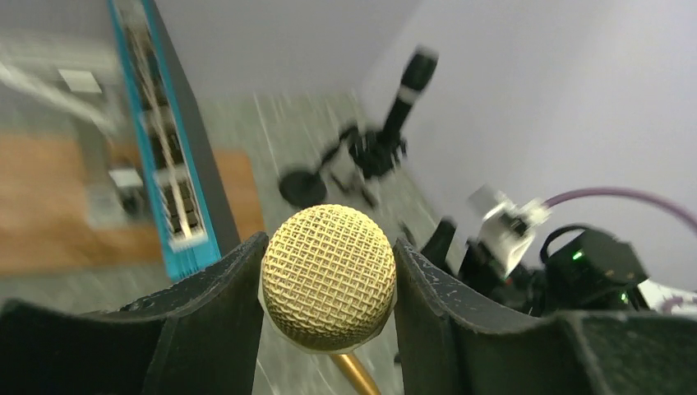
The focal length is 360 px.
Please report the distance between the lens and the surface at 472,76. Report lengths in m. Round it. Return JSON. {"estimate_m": 0.84}
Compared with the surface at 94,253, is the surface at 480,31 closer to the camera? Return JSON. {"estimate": false}
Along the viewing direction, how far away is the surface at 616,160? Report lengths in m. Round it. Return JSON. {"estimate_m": 0.68}
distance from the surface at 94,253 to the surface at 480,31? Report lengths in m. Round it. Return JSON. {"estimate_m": 0.86}
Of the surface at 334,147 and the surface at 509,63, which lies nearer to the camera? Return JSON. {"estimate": "surface at 334,147"}
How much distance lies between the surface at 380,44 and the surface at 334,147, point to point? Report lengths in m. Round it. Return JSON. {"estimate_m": 0.45}
